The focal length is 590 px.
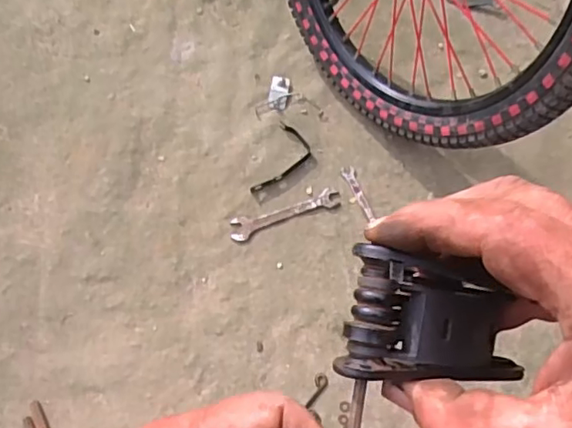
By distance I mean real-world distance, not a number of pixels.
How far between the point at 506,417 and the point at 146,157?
694 mm

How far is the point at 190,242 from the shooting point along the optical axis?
76.4 centimetres

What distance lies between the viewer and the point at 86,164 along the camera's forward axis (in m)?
0.800

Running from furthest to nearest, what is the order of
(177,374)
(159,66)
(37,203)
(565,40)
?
(159,66) > (37,203) > (177,374) > (565,40)

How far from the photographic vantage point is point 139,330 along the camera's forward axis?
28.36 inches

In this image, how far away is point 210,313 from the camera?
0.734 m

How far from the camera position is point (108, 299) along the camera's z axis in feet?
2.404

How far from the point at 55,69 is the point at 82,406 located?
0.476 m

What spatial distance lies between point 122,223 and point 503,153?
0.523 m

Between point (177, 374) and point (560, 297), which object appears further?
point (177, 374)

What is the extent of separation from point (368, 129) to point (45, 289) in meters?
0.478

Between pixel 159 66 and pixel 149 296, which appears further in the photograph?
pixel 159 66

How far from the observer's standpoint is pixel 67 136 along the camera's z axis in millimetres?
812

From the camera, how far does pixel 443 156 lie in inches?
31.59

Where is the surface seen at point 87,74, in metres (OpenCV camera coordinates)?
(-0.289, -0.203, 0.851)

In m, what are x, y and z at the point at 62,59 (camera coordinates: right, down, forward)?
(-0.328, -0.227, 0.859)

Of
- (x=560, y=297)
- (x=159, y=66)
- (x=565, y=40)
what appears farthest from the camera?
(x=159, y=66)

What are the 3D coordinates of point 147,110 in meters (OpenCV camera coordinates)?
(-0.196, -0.147, 0.831)

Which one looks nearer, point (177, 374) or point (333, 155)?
point (177, 374)

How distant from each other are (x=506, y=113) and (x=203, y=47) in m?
0.458

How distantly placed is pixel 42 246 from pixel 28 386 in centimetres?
17.5

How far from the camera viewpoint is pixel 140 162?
80.6 centimetres

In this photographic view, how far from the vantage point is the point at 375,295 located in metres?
0.199
